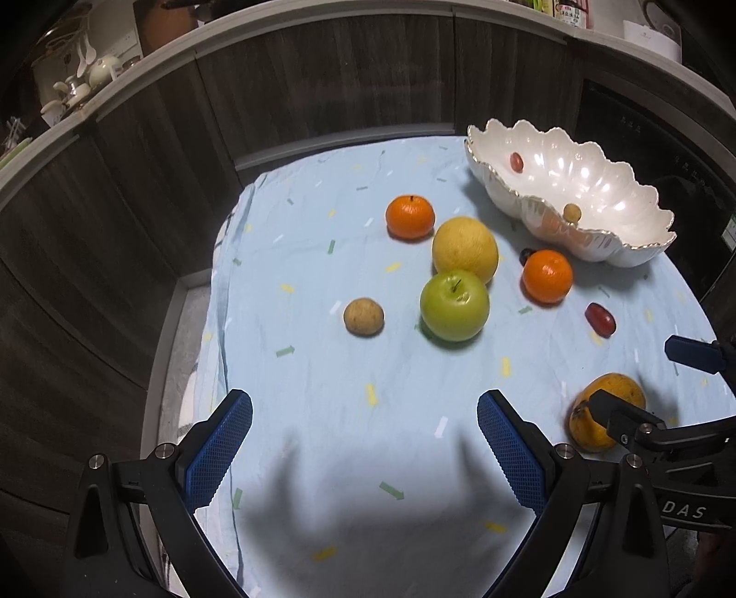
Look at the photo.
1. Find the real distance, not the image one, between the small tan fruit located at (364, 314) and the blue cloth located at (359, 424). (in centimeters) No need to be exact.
Estimated: 7 cm.
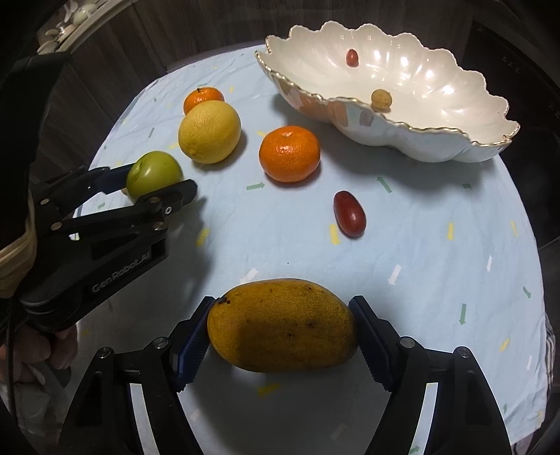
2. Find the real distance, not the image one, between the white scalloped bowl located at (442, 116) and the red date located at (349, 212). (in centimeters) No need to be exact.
Estimated: 20 cm.
